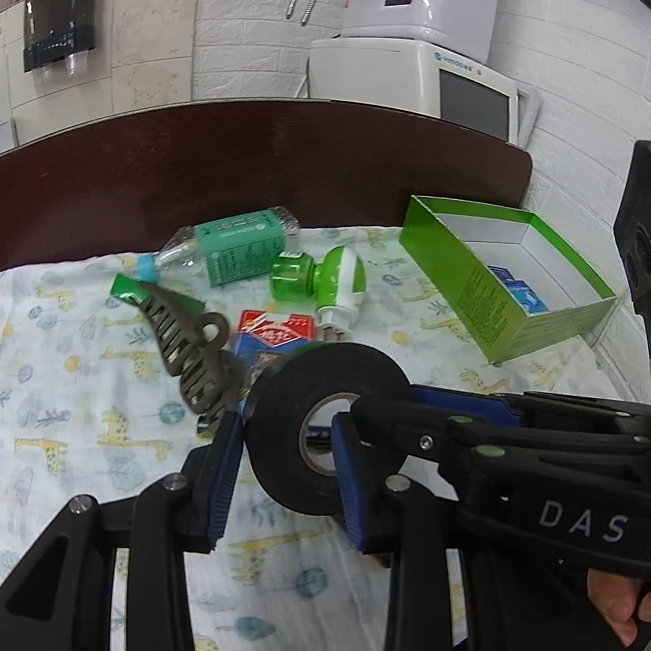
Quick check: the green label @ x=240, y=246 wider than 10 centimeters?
No
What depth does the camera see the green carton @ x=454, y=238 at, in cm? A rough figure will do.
Roughly 28 centimeters
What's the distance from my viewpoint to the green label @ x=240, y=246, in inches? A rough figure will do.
Roughly 11 inches
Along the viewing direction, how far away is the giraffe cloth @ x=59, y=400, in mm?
Roughly 203 millimeters
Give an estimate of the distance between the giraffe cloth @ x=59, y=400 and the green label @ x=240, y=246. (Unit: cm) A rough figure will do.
Roughly 20 centimeters
